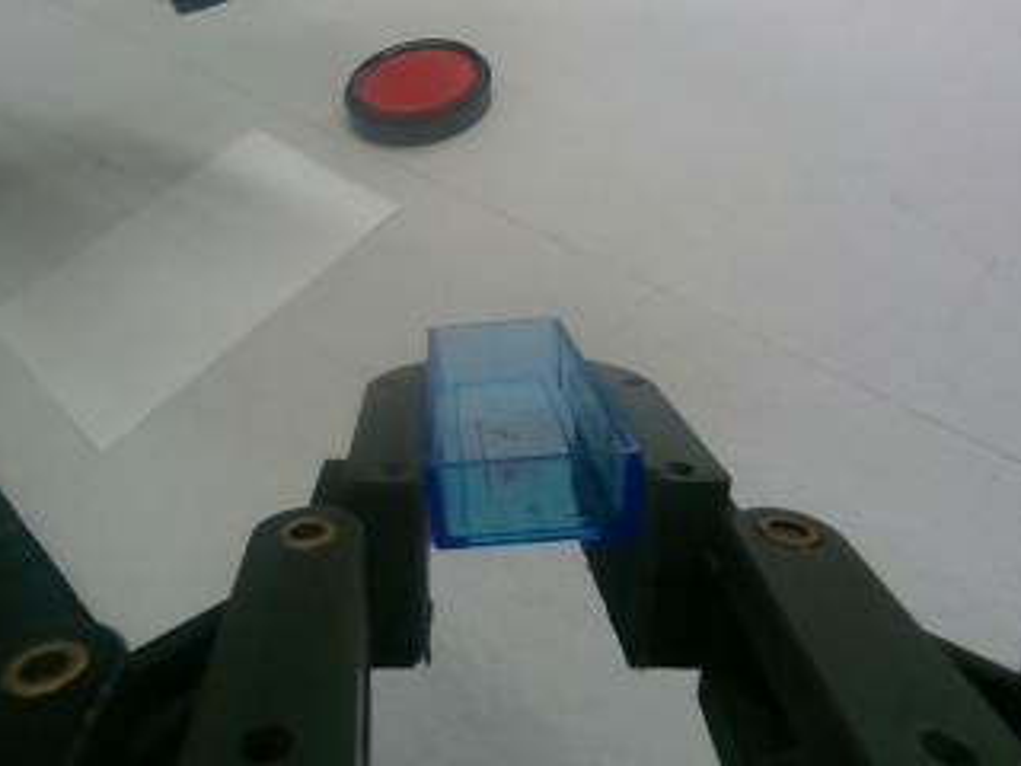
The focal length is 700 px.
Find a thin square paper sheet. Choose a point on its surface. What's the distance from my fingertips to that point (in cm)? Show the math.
Where the fingertips would meet: pixel (497, 422), depth ≈ 11.2 cm
Thin square paper sheet: pixel (116, 327), depth ≈ 27.3 cm
Ahead = object depth - fingertip depth = 27.3 - 11.2 = 16.1 cm
Right of the fingertips ≈ -13.7 cm
Down from the fingertips ≈ -2.8 cm
Total distance = √(ahead² + right² + down²) = √(16.1² + (-13.7)² + (-2.8)²) = 21.3 cm
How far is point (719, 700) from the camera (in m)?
0.07
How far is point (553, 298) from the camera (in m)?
0.25
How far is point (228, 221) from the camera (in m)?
0.30
